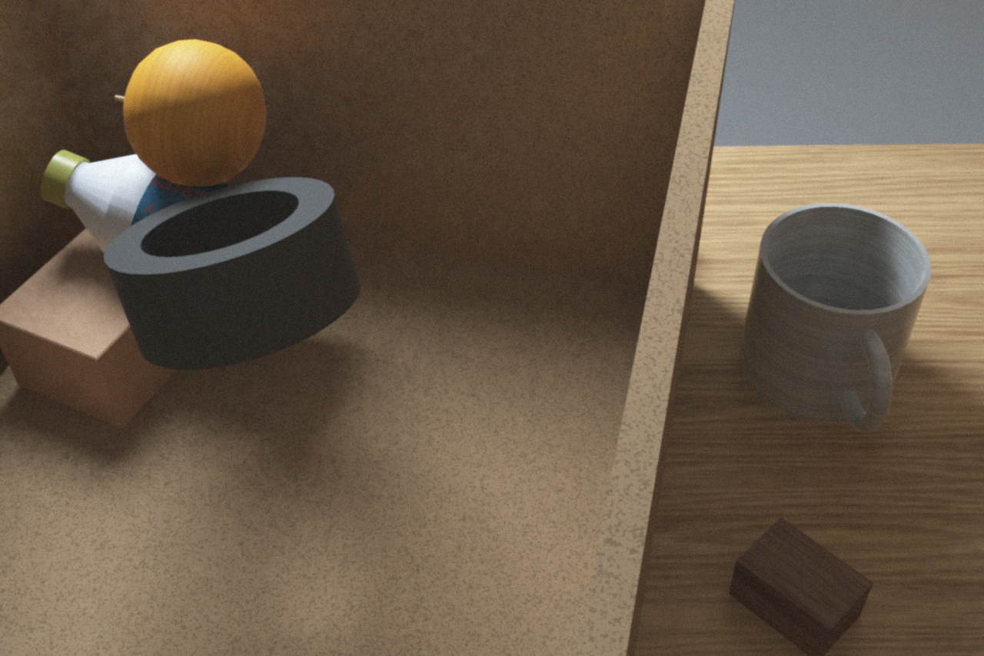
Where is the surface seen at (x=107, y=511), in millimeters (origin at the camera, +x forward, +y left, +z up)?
(608, 202, -97)

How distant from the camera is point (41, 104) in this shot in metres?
0.68

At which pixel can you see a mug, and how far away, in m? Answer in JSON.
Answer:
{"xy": [824, 341], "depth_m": 0.605}

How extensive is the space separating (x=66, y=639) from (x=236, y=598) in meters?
0.08

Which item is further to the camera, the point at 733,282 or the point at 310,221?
the point at 733,282

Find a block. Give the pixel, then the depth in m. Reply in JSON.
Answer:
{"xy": [799, 588], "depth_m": 0.538}

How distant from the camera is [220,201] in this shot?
0.58 m

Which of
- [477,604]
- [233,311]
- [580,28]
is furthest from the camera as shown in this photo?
[580,28]

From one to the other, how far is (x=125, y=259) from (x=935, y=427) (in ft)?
1.44

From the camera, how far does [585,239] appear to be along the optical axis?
0.71 meters

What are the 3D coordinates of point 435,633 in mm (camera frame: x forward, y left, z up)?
(555, 27, -146)

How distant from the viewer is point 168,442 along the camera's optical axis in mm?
641

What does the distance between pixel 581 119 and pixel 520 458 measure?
7.54 inches

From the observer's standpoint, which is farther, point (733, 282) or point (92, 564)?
point (733, 282)

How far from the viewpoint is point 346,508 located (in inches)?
23.92

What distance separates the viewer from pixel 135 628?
0.56 metres

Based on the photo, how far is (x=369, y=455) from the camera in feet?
2.07

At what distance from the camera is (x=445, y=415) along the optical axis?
651 millimetres

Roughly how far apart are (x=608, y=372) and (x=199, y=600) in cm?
25.9
